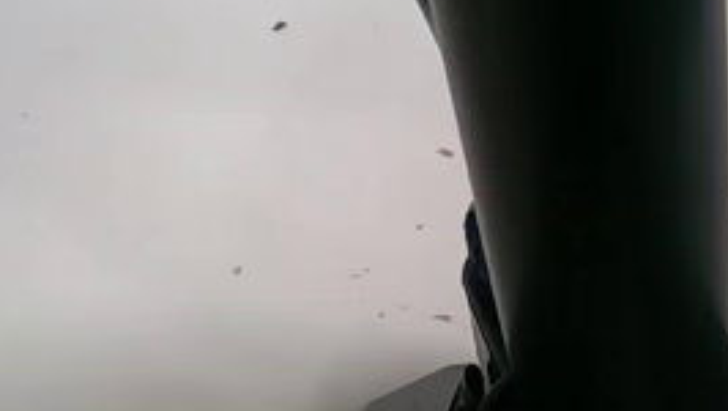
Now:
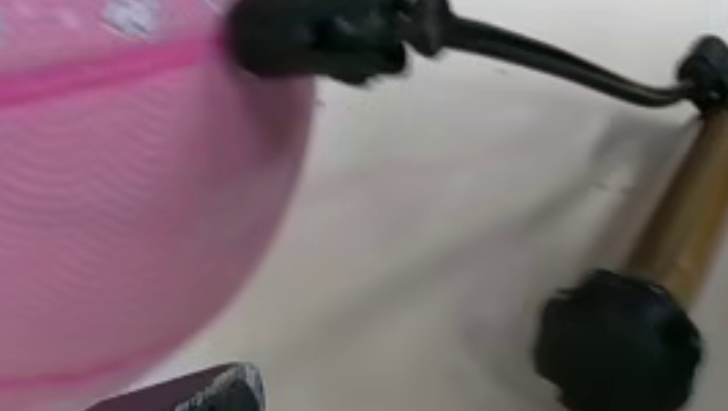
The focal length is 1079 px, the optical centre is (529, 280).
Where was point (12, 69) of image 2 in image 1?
out of view
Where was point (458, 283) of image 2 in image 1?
out of view
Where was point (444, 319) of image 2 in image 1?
out of view
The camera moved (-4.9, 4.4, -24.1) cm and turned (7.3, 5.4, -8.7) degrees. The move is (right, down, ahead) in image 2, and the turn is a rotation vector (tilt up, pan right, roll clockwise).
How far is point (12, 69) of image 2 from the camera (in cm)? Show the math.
Match in image 1: out of view, so can't triangulate
Depth by eye ≈ 15.5 cm
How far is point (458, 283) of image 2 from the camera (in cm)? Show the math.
Match in image 1: out of view, so can't triangulate
Depth by eye ≈ 29.0 cm
